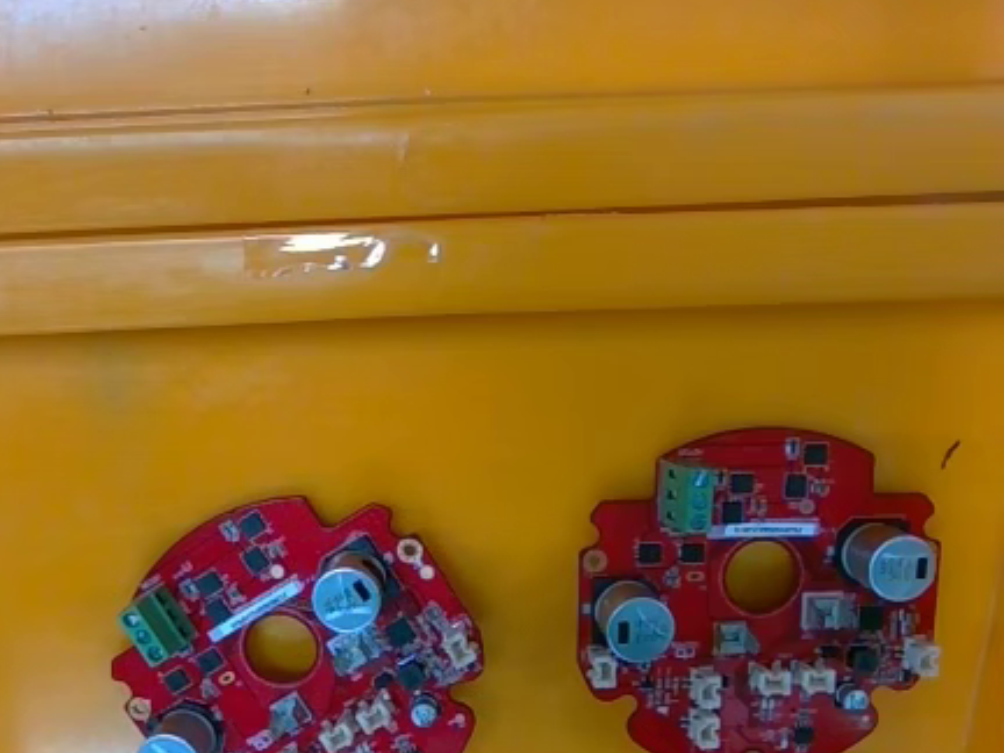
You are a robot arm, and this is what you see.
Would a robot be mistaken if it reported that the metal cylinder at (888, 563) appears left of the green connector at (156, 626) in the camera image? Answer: Yes.
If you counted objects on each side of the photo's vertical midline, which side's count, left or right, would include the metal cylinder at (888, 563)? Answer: Right.
